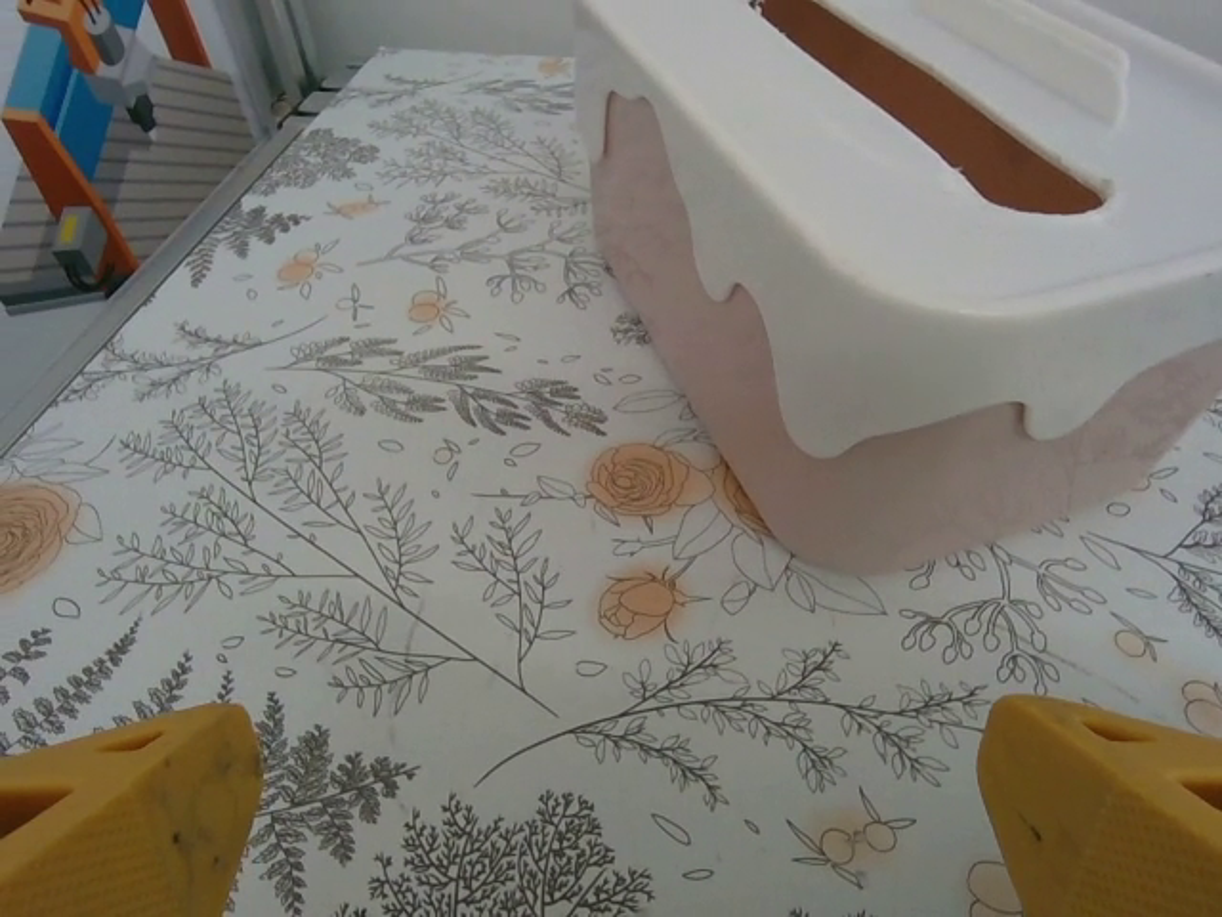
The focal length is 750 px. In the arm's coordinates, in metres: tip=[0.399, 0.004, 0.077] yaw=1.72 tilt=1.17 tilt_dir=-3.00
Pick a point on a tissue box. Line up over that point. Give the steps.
Tissue box: pixel (898, 287)
Spot straight below the gripper: (619, 880)
Offset right in the image: about 0.047 m
Offset up in the image: about 0.067 m
Image right, in the arm's axes = (cos(yaw), sin(yaw)) = (cos(1.72), sin(1.72)) = (-0.149, 0.989)
Image up, in the arm's axes = (-sin(yaw), cos(yaw)) = (-0.989, -0.149)
Move = offset right * image right + offset up * image up = 0.047 * (-0.149, 0.989) + 0.067 * (-0.989, -0.149) = (-0.073, 0.036) m
Target = tip + move = (0.399, 0.004) + (-0.073, 0.036) = (0.326, 0.040) m
Distance to move = sqrt((-0.073)^2 + 0.036^2) = 0.081 m
Lined up before the move (within 0.02 m)? 0.081 >= 0.02, so no
